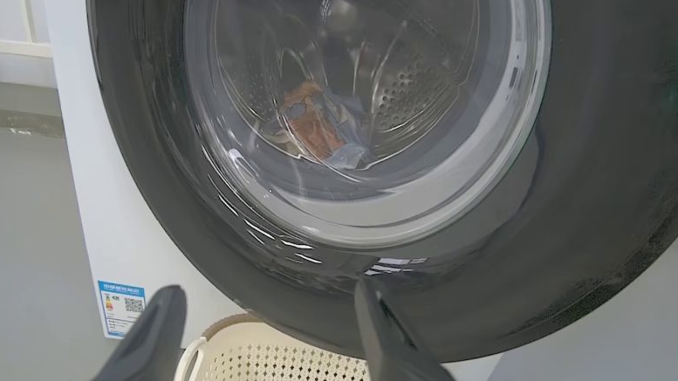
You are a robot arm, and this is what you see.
camera depth of the surface at (x=130, y=161) ... 0.43 m
the surface at (x=216, y=185) range from camera ... 0.44 m
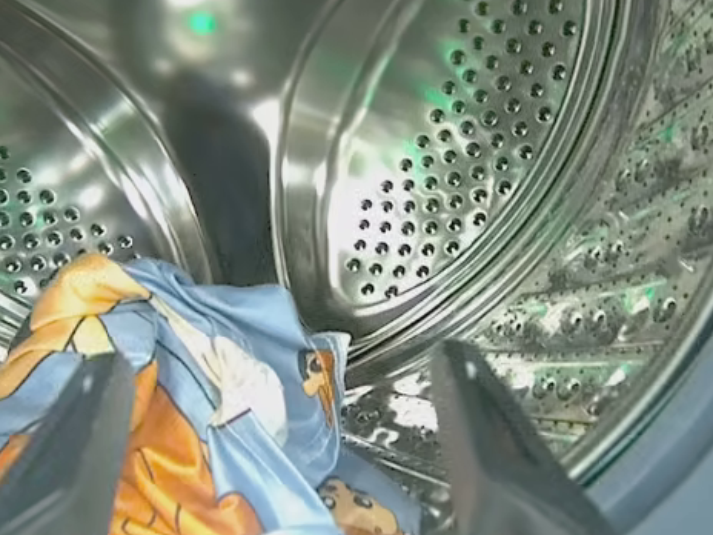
camera depth of the surface at (x=375, y=199) ... 0.48 m
the surface at (x=477, y=255) range from camera ... 0.51 m
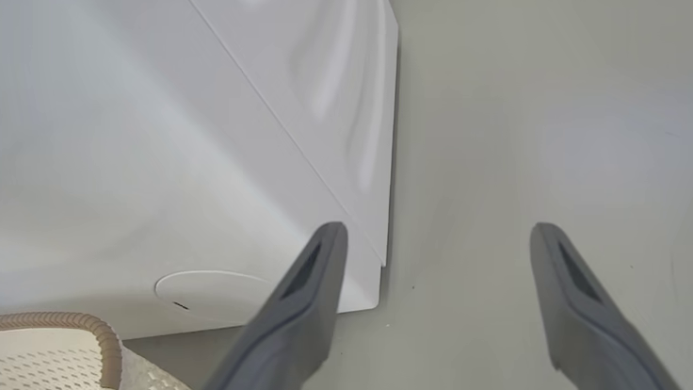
camera depth of the surface at (x=390, y=134) ... 0.49 m
the surface at (x=273, y=179) range from camera ... 0.27 m
